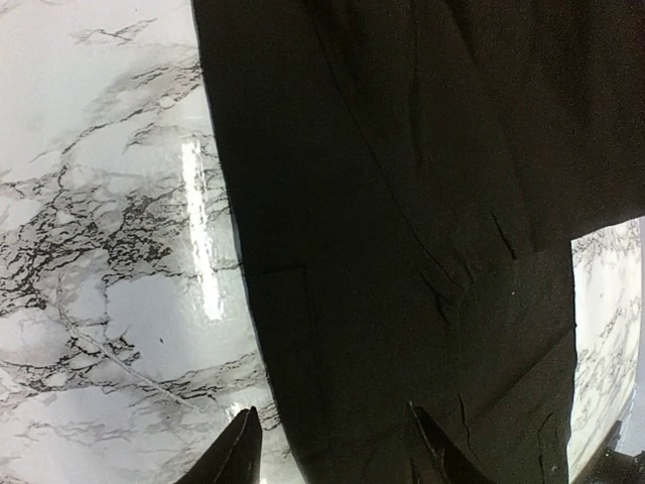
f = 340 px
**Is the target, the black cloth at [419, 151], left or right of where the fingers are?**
Right, judging by the image.

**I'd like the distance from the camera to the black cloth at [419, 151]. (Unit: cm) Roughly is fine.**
16cm, roughly.

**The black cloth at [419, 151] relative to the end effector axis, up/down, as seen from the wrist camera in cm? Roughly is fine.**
Just 6cm up.

